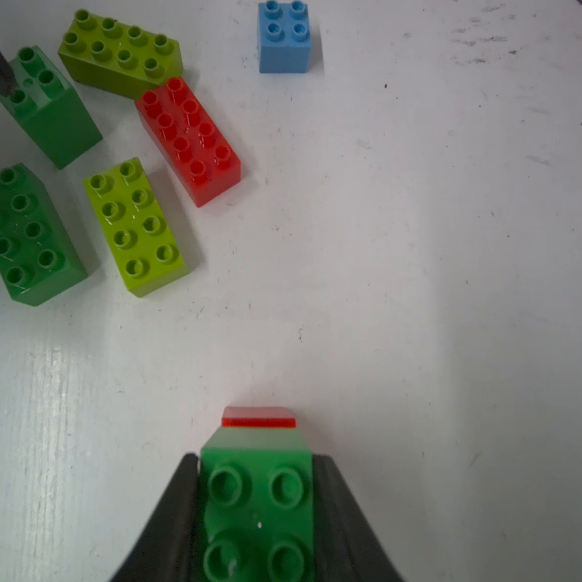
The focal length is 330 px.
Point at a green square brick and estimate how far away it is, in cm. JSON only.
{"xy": [49, 105], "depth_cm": 16.3}
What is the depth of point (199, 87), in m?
0.214
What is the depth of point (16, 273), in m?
0.163
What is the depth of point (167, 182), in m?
0.199
